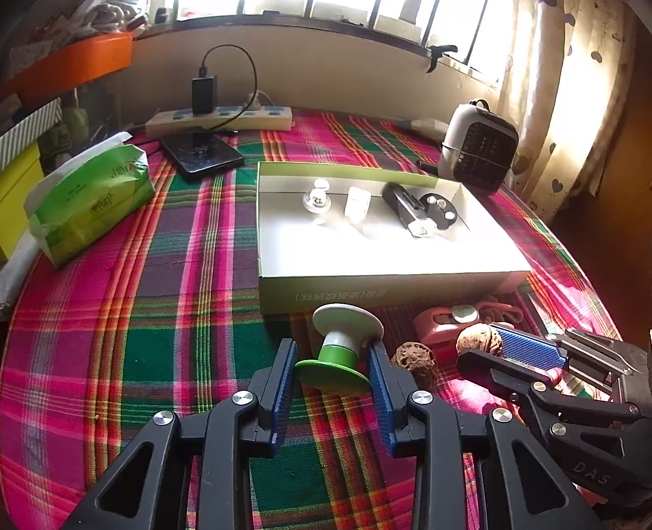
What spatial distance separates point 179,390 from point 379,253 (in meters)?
0.184

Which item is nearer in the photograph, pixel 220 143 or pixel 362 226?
pixel 362 226

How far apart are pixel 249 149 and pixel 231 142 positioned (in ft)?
0.137

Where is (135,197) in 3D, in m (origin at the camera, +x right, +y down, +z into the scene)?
(-0.183, -0.067, 0.205)

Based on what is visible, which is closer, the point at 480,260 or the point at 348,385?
the point at 348,385

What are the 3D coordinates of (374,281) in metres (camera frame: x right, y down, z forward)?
(0.029, 0.010, 0.161)

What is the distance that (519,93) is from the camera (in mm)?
407

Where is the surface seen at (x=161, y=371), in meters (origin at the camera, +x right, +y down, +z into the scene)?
(-0.099, 0.062, 0.129)

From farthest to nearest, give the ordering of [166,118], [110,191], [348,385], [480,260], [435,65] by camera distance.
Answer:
[435,65] > [166,118] > [480,260] > [110,191] > [348,385]

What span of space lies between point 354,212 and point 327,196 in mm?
31

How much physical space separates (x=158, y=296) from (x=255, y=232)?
0.316ft

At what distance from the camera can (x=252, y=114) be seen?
0.381m

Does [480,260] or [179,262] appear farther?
[480,260]

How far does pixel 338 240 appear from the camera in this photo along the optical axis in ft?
0.753

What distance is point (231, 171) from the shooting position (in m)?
0.285

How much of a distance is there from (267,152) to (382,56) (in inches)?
15.64

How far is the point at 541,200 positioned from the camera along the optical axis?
733mm

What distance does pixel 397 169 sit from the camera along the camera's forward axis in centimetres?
36.4

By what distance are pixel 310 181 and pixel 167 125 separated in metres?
0.297

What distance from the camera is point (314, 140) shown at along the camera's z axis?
393mm

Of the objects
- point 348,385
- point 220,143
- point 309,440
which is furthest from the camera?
point 220,143

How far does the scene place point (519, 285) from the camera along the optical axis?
9.51 inches

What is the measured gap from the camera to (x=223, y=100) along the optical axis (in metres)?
0.466
